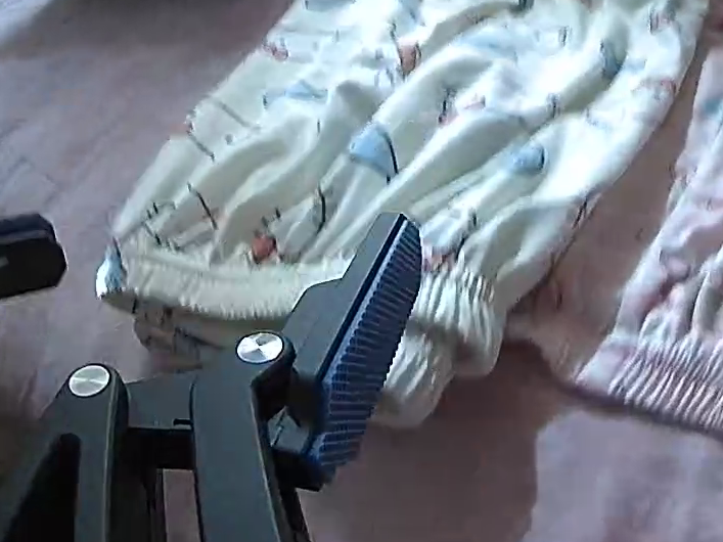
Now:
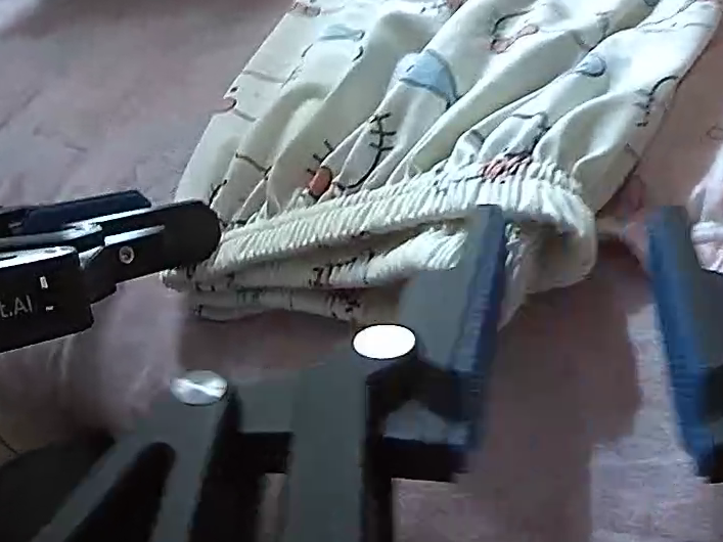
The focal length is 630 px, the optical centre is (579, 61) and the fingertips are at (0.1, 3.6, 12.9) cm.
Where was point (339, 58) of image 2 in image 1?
[299, 120]
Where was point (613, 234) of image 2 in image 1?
[524, 337]
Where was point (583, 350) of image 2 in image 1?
[487, 446]
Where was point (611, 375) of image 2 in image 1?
[510, 471]
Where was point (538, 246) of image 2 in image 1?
[446, 351]
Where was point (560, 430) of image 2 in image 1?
[459, 514]
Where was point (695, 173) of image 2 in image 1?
[617, 276]
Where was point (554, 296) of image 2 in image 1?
[467, 391]
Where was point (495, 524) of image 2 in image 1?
out of view
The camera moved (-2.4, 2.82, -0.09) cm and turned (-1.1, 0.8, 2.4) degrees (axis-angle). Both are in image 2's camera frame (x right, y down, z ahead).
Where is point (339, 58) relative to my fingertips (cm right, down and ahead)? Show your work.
In image 1: (299, 120)
Lens distortion: too large to triangulate
Depth: about 24.6 cm
Right of the camera: about -9.9 cm
Down from the camera: about -0.1 cm
Offset = (right, down, depth) - fingertips = (-9.9, -0.1, 24.6) - (0.1, 3.6, 12.9) = (-10.0, -3.7, 11.7) cm
Between the fingers? no
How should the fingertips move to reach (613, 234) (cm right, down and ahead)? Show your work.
In image 1: (524, 337)
Lens distortion: too large to triangulate
Depth: about 17.4 cm
Right of the camera = (x - centre x) * depth / focal length = (613 - 579) * 17.4 / 630 = 0.9 cm
Down from the camera = (y - centre y) * depth / focal length = (234 - 61) * 17.4 / 630 = 4.8 cm
Offset = (right, down, depth) - fingertips = (0.9, 4.8, 17.4) - (0.1, 3.6, 12.9) = (0.8, 1.2, 4.5) cm
Between the fingers? no
